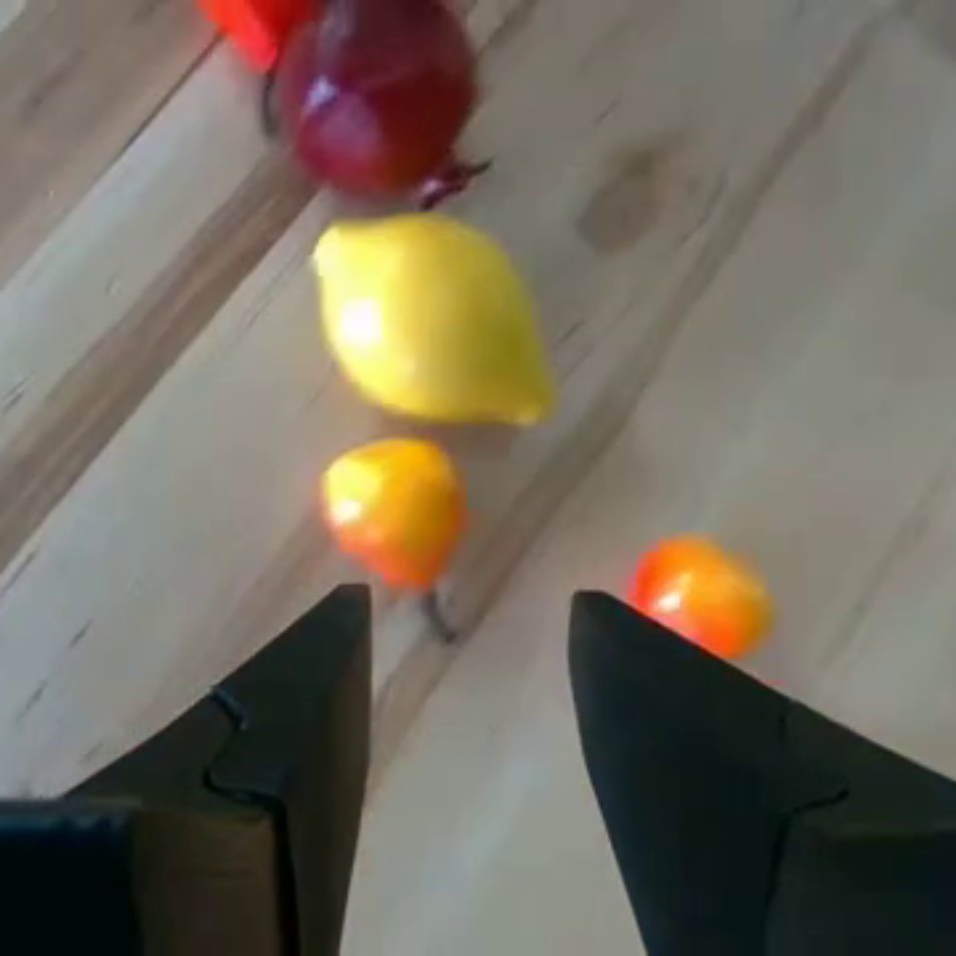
Can the hand, opened 3 cm, get around the lemon at (434,319)?
No.
Calculate the distance from the small orange fruit at (397,513) to the lemon at (434,319).
4.2 cm.
If I'm looking through this camera, how far away is the small orange fruit at (397,513)?
18.7 cm.
